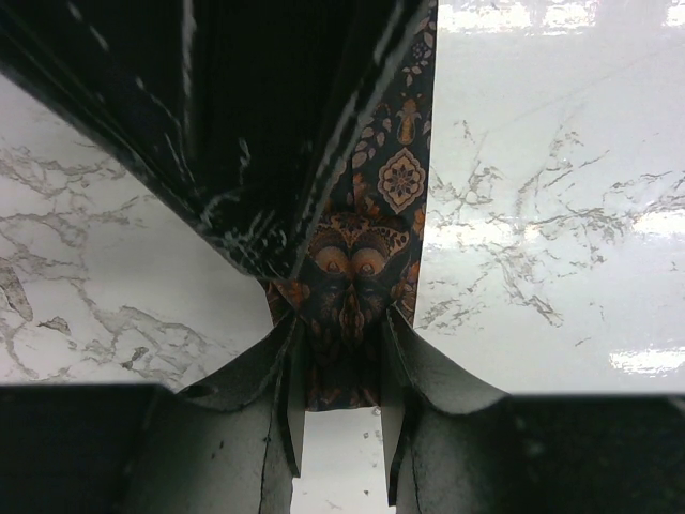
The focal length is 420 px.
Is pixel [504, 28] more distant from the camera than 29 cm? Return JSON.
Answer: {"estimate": false}
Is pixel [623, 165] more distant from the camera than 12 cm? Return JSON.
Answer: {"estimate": true}
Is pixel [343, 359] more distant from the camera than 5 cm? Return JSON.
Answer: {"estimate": true}
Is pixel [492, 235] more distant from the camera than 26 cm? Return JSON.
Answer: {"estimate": false}
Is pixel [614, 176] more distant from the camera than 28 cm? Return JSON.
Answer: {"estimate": false}
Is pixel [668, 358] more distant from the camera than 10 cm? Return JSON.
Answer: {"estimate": true}
